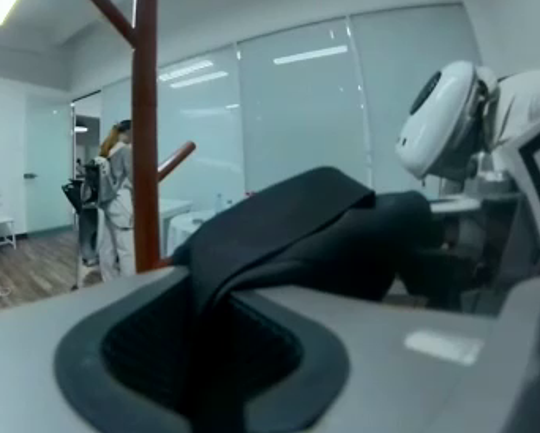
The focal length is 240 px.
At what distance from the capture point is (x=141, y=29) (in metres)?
0.199

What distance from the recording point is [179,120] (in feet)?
7.843

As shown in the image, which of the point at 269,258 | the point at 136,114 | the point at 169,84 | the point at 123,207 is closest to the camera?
the point at 269,258

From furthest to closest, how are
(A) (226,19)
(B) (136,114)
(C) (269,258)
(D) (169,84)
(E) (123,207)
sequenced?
(D) (169,84)
(A) (226,19)
(E) (123,207)
(B) (136,114)
(C) (269,258)

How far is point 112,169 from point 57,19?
117.33 inches

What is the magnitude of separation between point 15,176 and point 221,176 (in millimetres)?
3129

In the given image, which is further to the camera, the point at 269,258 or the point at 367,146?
the point at 367,146

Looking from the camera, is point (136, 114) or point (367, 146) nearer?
point (136, 114)

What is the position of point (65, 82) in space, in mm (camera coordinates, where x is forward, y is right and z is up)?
(2602, -3394, 2179)

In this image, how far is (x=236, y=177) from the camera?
7.807 feet

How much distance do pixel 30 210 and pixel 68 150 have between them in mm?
1211

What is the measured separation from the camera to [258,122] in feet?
7.260

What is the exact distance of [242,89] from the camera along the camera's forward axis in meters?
2.165

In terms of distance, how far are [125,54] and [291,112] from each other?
8.132 feet

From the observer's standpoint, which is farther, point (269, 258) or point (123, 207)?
point (123, 207)

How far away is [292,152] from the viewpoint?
7.230 feet

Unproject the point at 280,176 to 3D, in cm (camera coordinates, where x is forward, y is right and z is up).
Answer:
(227.7, 10.3, 37.1)

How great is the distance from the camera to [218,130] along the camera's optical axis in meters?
2.314

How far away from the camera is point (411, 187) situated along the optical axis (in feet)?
6.748

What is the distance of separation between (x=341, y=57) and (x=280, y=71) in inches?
23.08

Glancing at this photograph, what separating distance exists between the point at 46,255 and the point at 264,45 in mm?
3692

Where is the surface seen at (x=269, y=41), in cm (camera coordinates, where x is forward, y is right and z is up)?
(200.3, 9.6, 168.9)

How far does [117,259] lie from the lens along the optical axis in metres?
1.880
